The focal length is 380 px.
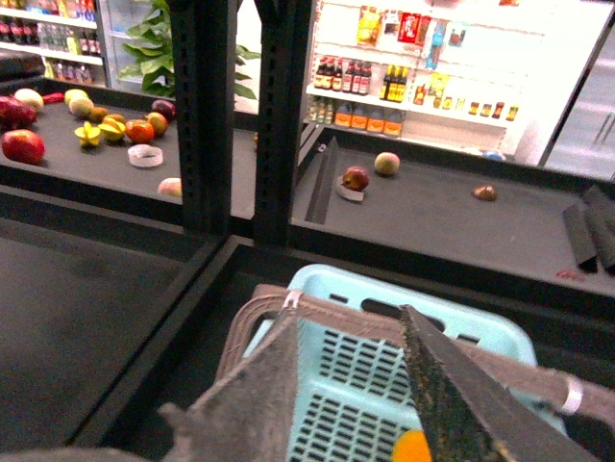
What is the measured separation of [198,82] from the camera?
0.62 metres

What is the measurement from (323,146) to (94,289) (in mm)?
1020

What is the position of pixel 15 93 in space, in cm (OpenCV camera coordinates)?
(-103.4, -50.4, 134.9)

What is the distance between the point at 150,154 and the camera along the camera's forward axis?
117.9 centimetres

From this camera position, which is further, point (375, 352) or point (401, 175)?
point (401, 175)

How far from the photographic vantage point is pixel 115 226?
0.78m

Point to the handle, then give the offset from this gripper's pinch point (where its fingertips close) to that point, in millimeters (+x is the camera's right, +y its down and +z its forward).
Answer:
[356, 326], offset (27, 46, 183)

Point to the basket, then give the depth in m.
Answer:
(336,386), 0.556 m

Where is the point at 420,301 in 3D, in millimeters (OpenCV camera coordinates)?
(138, 80, 468)

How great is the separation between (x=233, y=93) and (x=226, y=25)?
4.48 inches

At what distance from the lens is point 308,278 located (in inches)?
19.20

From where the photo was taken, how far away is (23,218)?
2.721ft

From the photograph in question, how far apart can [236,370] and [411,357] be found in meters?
0.04

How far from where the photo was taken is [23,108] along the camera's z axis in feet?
4.14

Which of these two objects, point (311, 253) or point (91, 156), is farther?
point (91, 156)

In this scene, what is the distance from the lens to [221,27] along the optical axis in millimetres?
598

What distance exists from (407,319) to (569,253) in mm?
1133

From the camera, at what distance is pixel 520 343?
427mm

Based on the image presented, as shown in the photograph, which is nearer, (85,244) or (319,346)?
(319,346)
